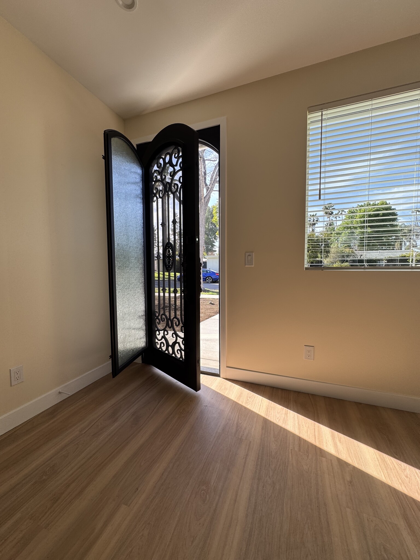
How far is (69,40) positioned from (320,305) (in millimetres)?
2619

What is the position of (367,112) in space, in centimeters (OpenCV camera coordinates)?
(116, -123, 185)

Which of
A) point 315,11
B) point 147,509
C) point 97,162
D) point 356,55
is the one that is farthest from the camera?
point 97,162

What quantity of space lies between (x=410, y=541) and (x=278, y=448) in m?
0.63

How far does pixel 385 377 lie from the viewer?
1.90 meters

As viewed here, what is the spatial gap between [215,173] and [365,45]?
5.83 ft

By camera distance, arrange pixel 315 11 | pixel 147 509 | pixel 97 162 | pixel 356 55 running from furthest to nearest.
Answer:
pixel 97 162
pixel 356 55
pixel 315 11
pixel 147 509

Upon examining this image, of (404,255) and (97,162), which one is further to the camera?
(97,162)

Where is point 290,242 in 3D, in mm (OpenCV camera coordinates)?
(668, -307, 2088)

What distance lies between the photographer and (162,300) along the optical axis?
242 cm

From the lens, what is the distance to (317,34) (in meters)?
1.64

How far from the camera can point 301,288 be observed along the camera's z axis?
6.83 feet

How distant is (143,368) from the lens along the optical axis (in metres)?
2.62

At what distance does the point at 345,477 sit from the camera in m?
1.30

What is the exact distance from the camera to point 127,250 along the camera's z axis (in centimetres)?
219

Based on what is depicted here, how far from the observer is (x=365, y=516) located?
1.11 m

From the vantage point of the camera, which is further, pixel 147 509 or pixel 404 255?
pixel 404 255

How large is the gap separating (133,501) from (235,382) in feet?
4.19

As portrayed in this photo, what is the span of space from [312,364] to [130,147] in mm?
2411

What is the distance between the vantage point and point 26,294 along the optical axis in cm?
178

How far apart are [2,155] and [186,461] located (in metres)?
2.18

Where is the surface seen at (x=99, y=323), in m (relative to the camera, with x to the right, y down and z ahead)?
(-1.07, 0.42, 2.44)
